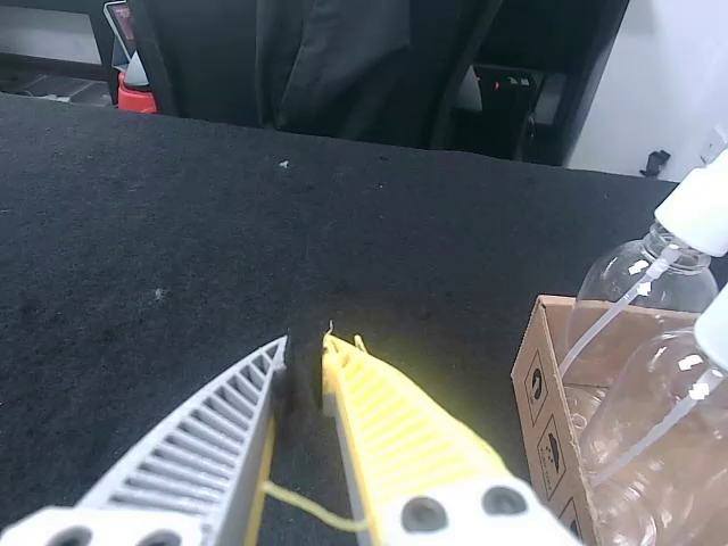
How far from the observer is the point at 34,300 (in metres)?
0.273

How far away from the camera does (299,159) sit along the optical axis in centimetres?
40.0

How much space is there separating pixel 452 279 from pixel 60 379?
0.678 ft

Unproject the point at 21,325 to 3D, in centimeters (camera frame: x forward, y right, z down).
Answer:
(25.9, -16.4, 3.0)

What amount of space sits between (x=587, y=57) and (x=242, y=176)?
1393mm

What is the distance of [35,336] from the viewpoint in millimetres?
255

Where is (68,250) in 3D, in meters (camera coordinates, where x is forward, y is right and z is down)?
(0.305, -0.165, -0.009)

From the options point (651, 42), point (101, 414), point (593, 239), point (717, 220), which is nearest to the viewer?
point (717, 220)

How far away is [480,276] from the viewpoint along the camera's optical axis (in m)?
0.304

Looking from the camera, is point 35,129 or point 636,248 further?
point 35,129

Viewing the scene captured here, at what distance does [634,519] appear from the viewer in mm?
174

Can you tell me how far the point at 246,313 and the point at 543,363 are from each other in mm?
148

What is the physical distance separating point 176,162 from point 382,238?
0.173 metres

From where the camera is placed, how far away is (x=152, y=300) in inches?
10.89

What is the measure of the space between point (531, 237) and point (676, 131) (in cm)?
145.9

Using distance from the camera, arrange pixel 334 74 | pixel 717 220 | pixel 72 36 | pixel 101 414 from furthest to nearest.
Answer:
pixel 72 36 > pixel 334 74 > pixel 101 414 > pixel 717 220

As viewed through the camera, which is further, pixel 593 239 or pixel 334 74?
pixel 334 74

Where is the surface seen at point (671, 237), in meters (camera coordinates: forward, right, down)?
(0.150, 0.093, -0.008)

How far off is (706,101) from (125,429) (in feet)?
5.479

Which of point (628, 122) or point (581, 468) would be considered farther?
point (628, 122)

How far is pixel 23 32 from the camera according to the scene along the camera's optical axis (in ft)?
5.990

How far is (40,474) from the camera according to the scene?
20.1cm

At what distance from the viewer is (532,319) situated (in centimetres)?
22.2
